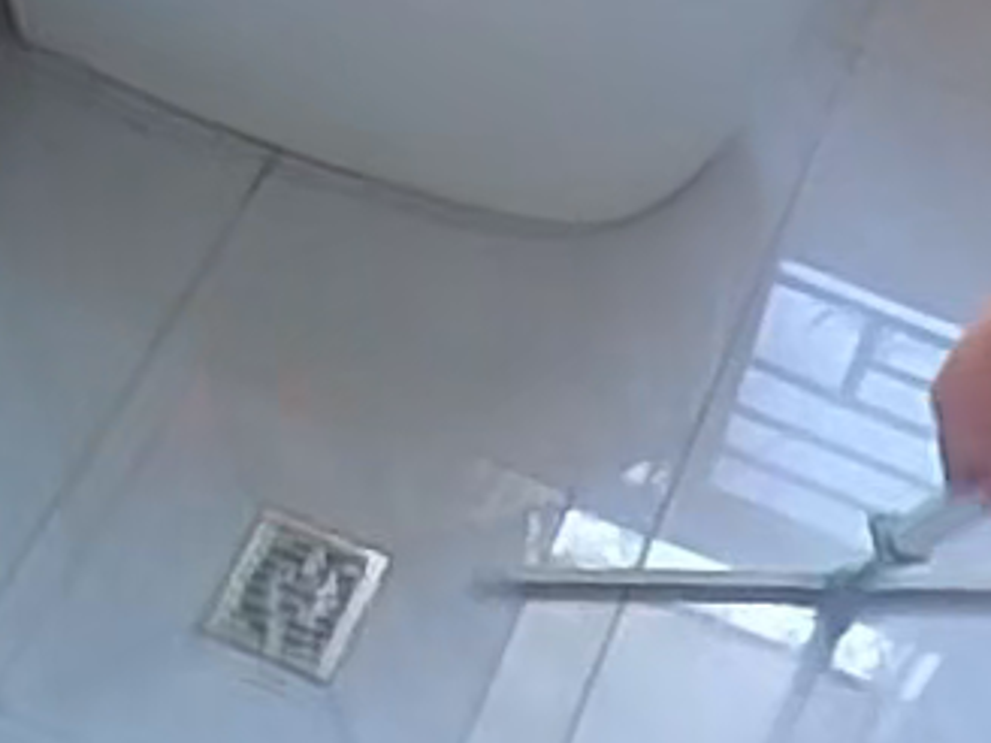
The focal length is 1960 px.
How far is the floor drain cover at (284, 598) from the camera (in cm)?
144.1
